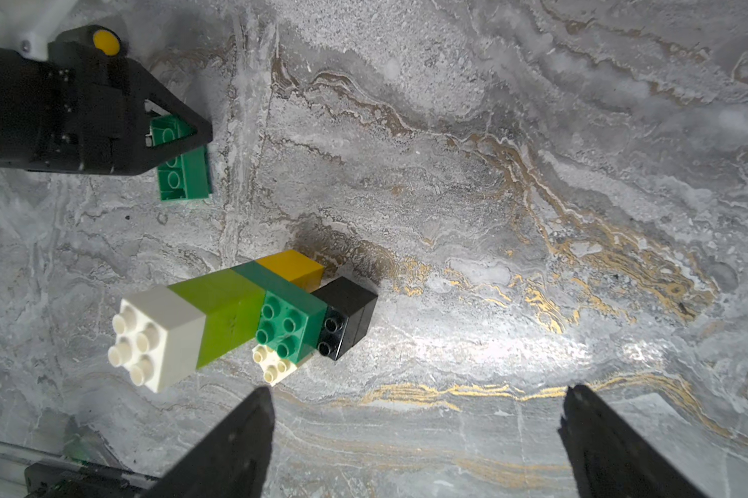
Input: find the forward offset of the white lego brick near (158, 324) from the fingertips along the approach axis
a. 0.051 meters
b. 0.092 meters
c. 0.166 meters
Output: a
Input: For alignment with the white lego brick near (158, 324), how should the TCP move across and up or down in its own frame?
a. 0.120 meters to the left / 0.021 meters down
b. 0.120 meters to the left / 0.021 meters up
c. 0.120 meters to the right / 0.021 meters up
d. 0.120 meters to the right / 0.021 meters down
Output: a
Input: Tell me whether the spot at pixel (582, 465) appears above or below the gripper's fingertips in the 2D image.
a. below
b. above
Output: a
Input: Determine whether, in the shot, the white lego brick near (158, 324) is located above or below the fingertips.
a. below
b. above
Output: b
